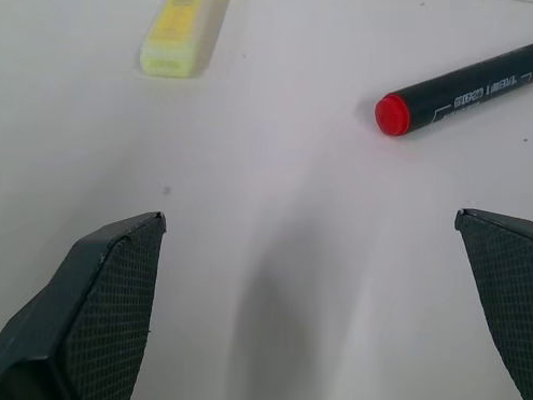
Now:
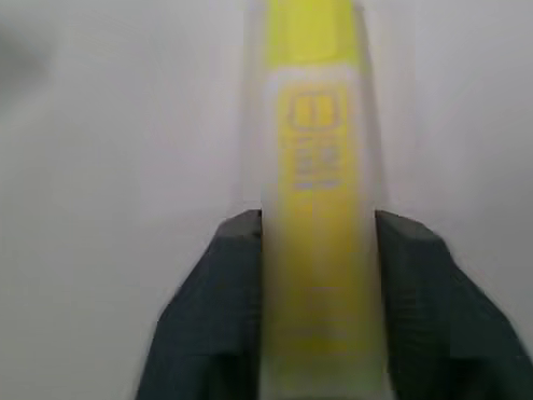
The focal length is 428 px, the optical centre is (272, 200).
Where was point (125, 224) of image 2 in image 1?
[98, 38]
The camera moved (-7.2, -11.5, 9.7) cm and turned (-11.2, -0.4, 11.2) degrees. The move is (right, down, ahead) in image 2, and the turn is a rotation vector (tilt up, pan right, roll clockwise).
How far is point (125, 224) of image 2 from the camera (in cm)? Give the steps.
In image 1: (98, 38)
Lens distortion: small
Corrected for the turn = (98, 38) rotated by (11.2, 0.4, -11.2) degrees = (46, -23)
Disparity in y = -23 - 224 = -247 px
Pixels from centre = -23 - 200 = -223 px
Depth = (focal length · move down - pixels from centre · move ahead) / disparity = (428 · (-11.5) - (-223) · 9.7) / (-247) = (-4922 - (-2163.1)) / (-247) = -2758.9 / (-247) = 11.2 cm
